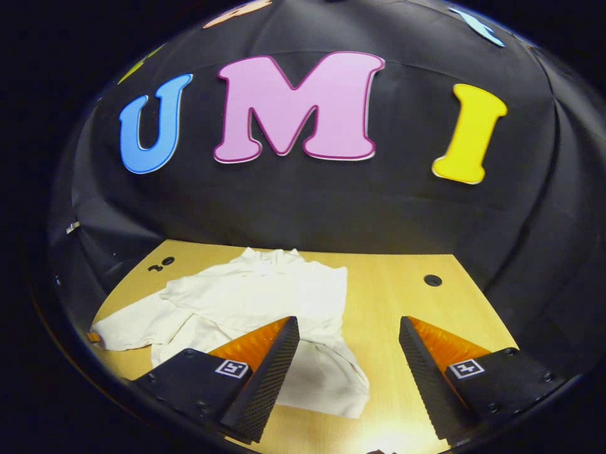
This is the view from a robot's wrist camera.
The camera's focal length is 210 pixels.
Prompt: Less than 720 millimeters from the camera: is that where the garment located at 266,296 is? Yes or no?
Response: yes

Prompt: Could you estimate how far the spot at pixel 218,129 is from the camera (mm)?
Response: Close to 383 millimeters.

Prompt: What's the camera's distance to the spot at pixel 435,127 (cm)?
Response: Approximately 33.6 centimeters.

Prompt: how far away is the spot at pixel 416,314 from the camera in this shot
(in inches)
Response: I'd say 14.2 inches.

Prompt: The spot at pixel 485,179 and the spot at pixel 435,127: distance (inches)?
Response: Somewhere around 9.1 inches.

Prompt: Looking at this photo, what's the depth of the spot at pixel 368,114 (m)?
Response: 0.349 meters or so.

